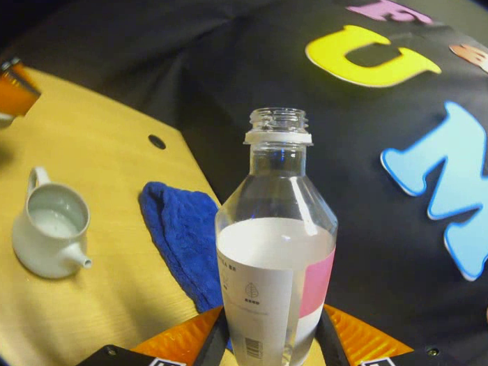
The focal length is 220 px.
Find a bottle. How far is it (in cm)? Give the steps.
Location: (274, 220)
Opposite edges: (216, 241), (334, 241)
Size in the image = 334 − 216 = 118 px
Physical size ≈ 5.1 cm
Depth = focal length × physical size / size in the image = 220 × 5.1 / 118 = 9.5 cm
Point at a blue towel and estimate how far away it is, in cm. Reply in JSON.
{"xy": [178, 210], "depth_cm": 35.6}
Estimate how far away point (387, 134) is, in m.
0.421
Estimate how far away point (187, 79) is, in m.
0.539
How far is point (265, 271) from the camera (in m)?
0.085
